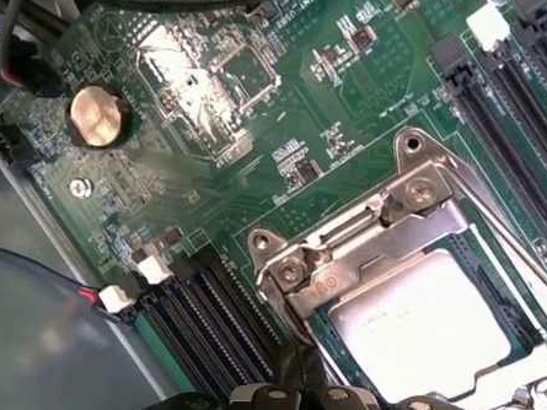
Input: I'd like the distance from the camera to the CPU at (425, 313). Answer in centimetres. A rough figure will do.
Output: About 14 cm
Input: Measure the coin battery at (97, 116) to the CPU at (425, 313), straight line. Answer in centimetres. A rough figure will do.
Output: About 12 cm
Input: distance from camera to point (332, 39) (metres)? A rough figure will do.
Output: About 0.14 m
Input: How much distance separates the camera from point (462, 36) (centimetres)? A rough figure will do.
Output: About 13 cm
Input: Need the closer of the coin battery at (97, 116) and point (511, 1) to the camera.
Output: Point (511, 1)
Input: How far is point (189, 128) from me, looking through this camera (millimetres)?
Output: About 162 mm
